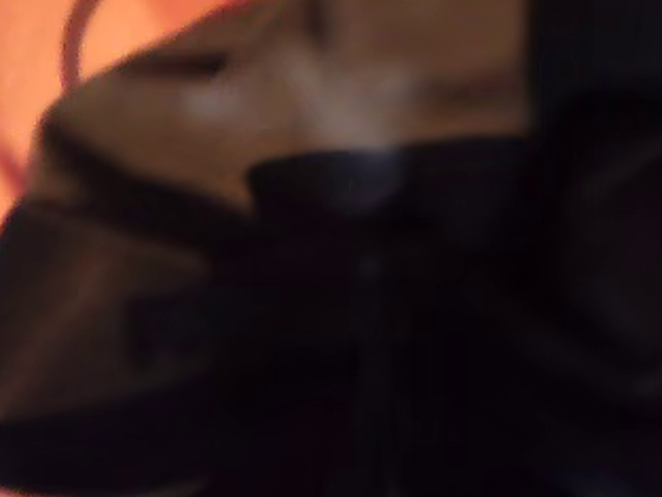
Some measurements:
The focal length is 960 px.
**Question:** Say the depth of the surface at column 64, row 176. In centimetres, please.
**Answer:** The depth is 13.9 cm.

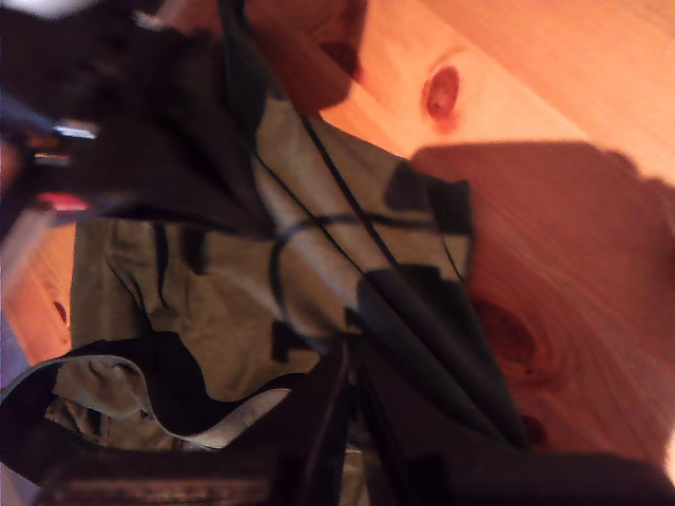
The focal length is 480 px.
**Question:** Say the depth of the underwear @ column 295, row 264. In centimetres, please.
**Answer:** The depth is 21.6 cm.

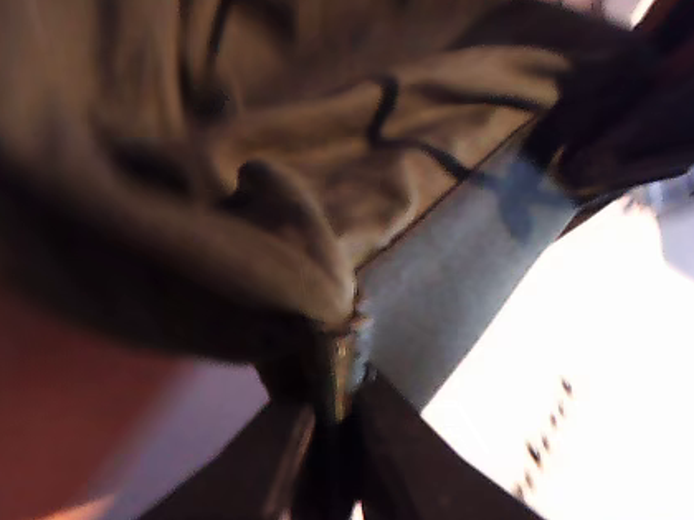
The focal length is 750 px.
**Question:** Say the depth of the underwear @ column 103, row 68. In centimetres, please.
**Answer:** The depth is 18.5 cm.

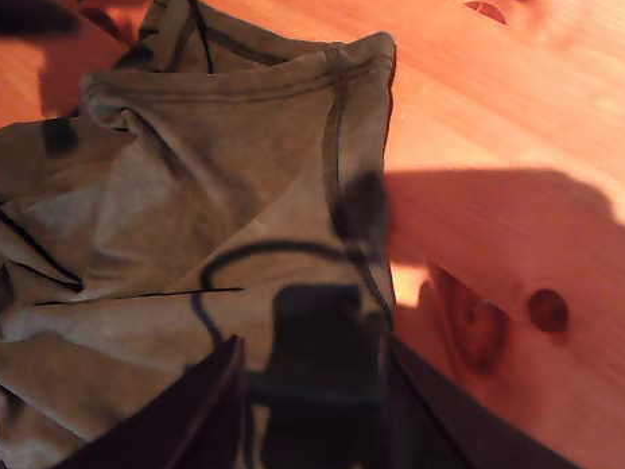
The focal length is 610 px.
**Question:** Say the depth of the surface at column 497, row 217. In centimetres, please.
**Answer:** The depth is 23.3 cm.

